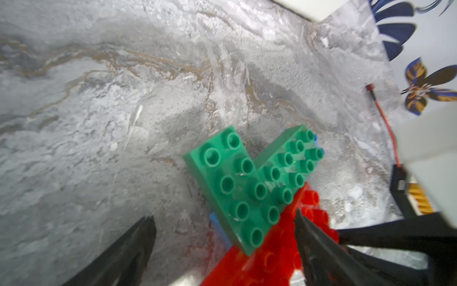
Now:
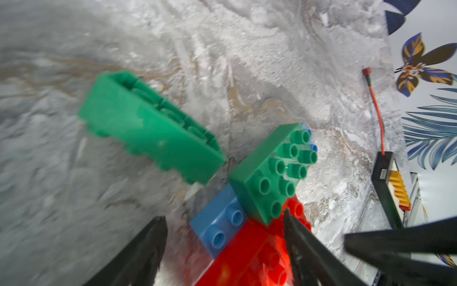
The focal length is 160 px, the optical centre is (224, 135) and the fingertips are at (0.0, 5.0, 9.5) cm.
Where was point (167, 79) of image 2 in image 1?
[200, 73]
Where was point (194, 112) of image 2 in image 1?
[219, 100]
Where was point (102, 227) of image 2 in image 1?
[147, 176]
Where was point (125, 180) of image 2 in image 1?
[166, 142]
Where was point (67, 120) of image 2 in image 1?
[132, 91]
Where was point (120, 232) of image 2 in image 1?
[159, 183]
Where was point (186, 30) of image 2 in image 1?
[215, 41]
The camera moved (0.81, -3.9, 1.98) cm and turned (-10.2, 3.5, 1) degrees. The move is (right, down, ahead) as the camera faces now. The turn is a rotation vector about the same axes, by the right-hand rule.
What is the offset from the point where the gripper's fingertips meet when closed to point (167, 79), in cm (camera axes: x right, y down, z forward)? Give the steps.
Match in image 1: (200, 73)
Lens distortion: small
Corrected for the turn = (200, 73) rotated by (10.2, -3.5, -1) degrees = (186, 37)
Parallax in y = 37 - 79 = -42 px
Pixels from centre = 37 - 135 = -98 px
Depth = (focal length * move down - pixels from centre * move ahead) / parallax = (160 * (-3.9) - (-98) * 1.98) / (-42) = (-624 - (-194.04)) / (-42) = -429.96 / (-42) = 10.2 cm
Right of the camera ≈ -3.6 cm
Down from the camera ≈ -3.3 cm
From the fingertips = (right, down, depth) - fingertips = (-3.6, -3.3, 10.2) - (0.0, 5.0, 9.5) = (-3.6, -8.3, 0.7) cm
Between the fingers? no
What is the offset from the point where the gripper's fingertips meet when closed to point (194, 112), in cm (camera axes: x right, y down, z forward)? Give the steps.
Match in image 1: (219, 100)
Lens distortion: small
Corrected for the turn = (219, 100) rotated by (10.2, -3.5, -1) degrees = (208, 69)
Parallax in y = 69 - 112 = -43 px
Pixels from centre = 69 - 135 = -66 px
Depth = (focal length * move down - pixels from centre * move ahead) / parallax = (160 * (-3.9) - (-66) * 1.98) / (-43) = (-624 - (-130.68)) / (-43) = -493.32 / (-43) = 11.5 cm
Right of the camera ≈ -2.2 cm
Down from the camera ≈ -1.5 cm
From the fingertips = (right, down, depth) - fingertips = (-2.2, -1.5, 11.5) - (0.0, 5.0, 9.5) = (-2.2, -6.5, 2.0) cm
Between the fingers? no
